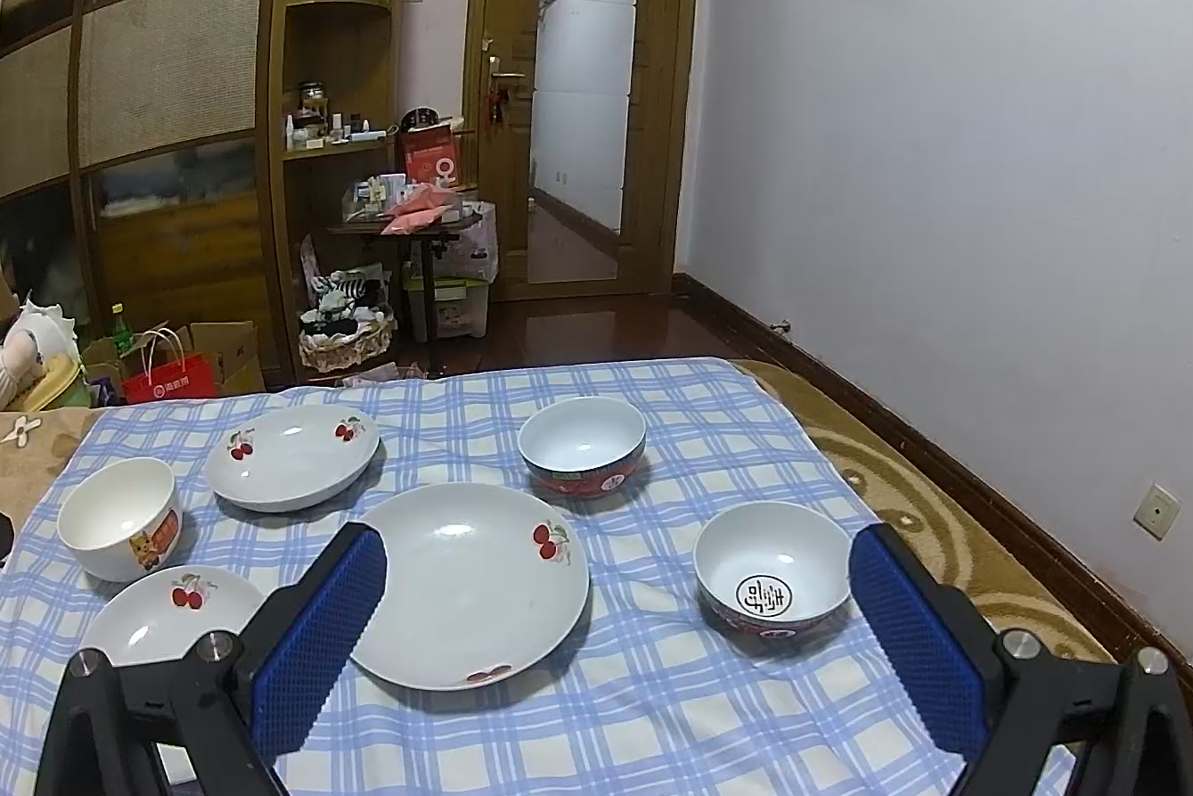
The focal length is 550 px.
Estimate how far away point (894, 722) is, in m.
0.258
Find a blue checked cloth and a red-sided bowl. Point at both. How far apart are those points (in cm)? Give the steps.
Blue checked cloth: pixel (662, 776), depth: about 24.2 cm
Red-sided bowl: pixel (583, 447), depth: about 50.2 cm
Difference across the image: about 16.4 cm
Depth difference = 50.2 - 24.2 = 26.0 cm
Straight-line distance = sqrt(difference across the image^2 + depth difference^2) = sqrt(16.4^2 + 26.0^2) = 30.7 cm
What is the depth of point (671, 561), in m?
0.401
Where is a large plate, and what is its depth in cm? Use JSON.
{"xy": [488, 576], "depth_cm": 37.5}
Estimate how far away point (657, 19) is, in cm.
192.2
